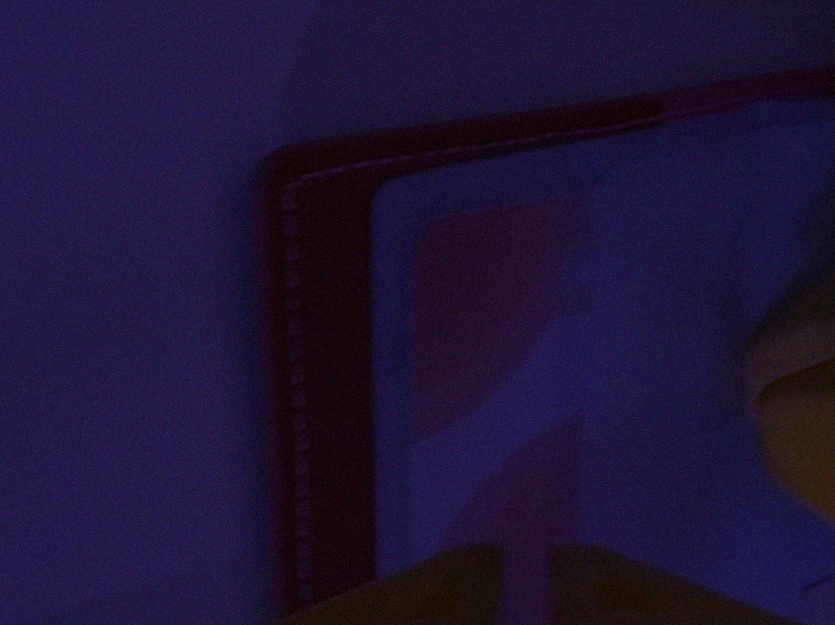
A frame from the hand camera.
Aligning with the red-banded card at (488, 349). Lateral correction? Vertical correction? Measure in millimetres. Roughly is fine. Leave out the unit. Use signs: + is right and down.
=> (-4, -1)
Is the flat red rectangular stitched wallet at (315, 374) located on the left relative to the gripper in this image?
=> yes
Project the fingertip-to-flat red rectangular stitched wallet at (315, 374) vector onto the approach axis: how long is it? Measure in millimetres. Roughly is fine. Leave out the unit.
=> 26
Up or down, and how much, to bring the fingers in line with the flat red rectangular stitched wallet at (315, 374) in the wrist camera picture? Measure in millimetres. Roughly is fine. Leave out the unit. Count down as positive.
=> -7
